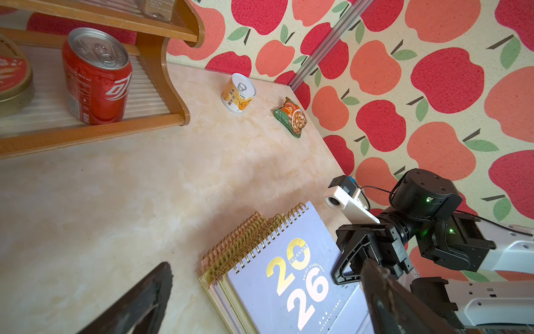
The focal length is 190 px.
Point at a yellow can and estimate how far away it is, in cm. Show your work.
Position in the image: (238, 93)
Opposite edges: (229, 109), (248, 78)
Size in pixels = sqrt((248 - 229)^2 + (109 - 78)^2) = 36 px
Actual size: about 9.4 cm
Depth = focal length * actual size / size in pixels = 190 * 9.4 / 36 = 49.6 cm
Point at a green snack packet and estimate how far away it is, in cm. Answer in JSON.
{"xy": [290, 115], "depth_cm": 63.0}
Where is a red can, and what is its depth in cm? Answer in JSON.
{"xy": [94, 78], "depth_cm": 21.3}
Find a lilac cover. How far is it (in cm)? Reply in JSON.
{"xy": [289, 277], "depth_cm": 24.4}
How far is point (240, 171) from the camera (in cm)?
41.5
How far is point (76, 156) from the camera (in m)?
0.25
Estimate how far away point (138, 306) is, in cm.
7.2
